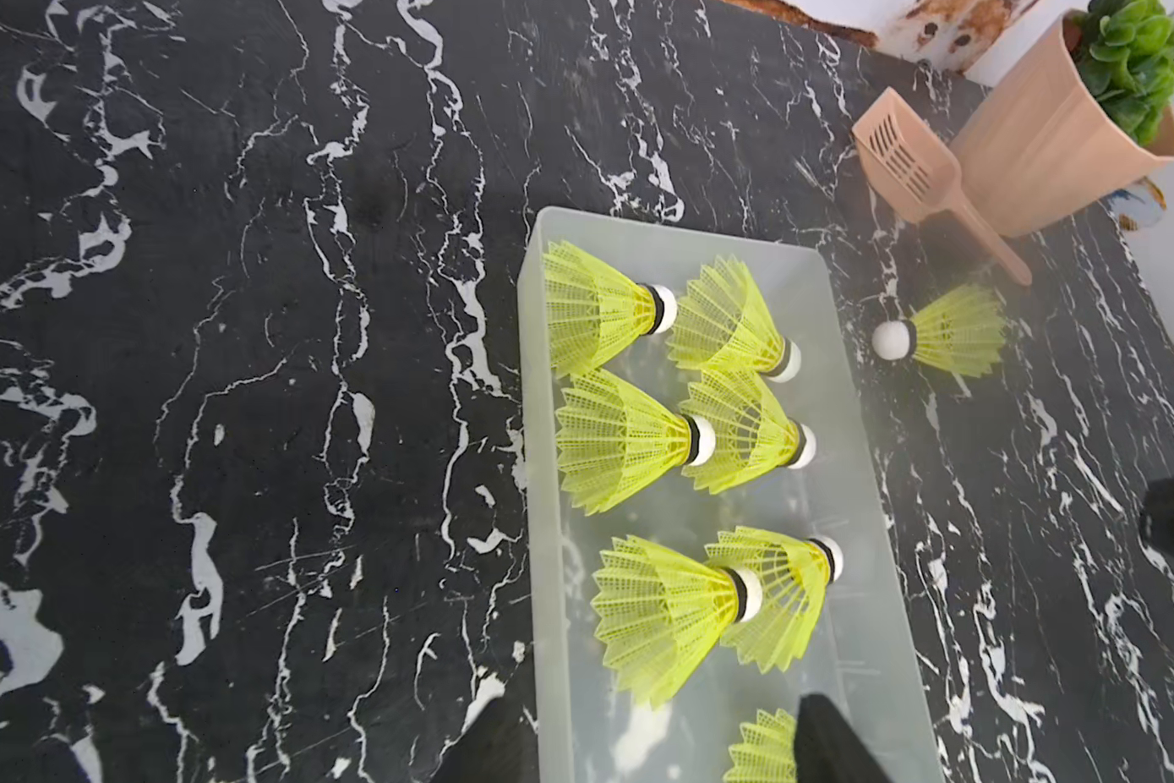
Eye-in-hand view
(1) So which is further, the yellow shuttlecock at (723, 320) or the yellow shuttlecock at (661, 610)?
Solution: yellow shuttlecock at (723, 320)
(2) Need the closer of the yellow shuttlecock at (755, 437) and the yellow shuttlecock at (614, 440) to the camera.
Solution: yellow shuttlecock at (614, 440)
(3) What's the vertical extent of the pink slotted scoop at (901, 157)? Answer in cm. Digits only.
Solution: 2.3
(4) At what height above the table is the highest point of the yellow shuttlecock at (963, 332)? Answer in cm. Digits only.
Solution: 5.6
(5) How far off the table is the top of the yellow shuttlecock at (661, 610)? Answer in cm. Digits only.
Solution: 5.5
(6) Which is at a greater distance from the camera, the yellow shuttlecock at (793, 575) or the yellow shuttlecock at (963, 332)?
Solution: yellow shuttlecock at (963, 332)
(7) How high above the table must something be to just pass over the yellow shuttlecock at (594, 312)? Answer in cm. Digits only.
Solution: 5.9
